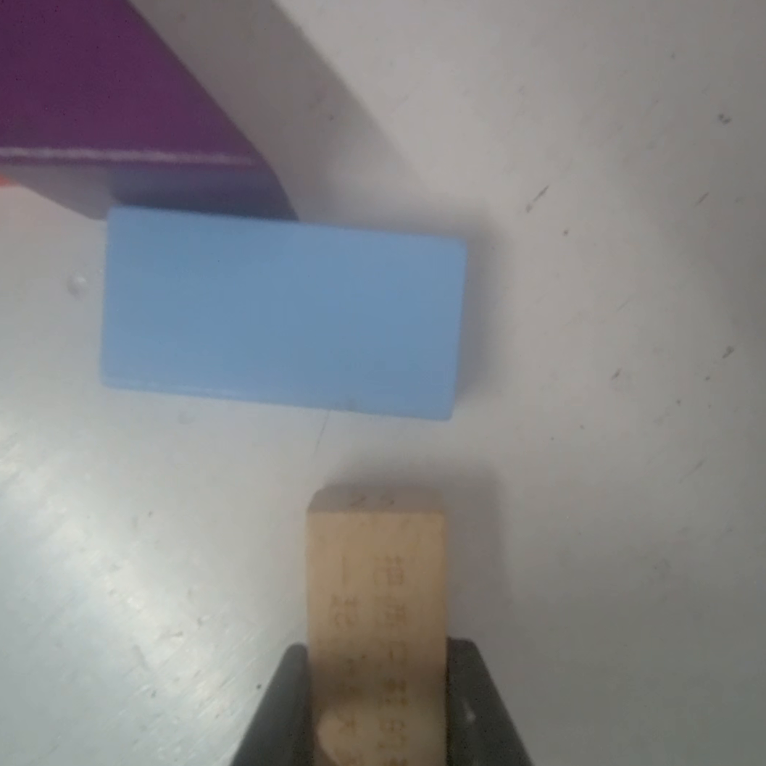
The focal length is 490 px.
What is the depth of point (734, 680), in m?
0.098
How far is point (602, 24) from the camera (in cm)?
9.1
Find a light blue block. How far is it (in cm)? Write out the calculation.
Position in the image: (251, 309)
Endpoints: (104, 295), (459, 330)
Apparent size = √((459 - 104)² + (330 - 295)²) = 357 px
Real size ≈ 5.7 cm
Depth = focal length × real size / apparent size = 490 × 5.7 / 357 = 7.8 cm
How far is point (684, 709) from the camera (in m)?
0.099
